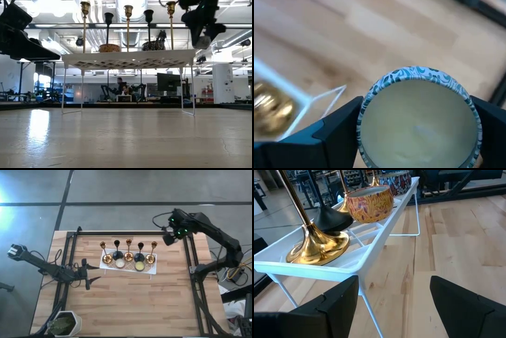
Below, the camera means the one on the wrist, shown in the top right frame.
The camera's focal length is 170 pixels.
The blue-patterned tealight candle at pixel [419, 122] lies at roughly 8.4 cm from the camera.
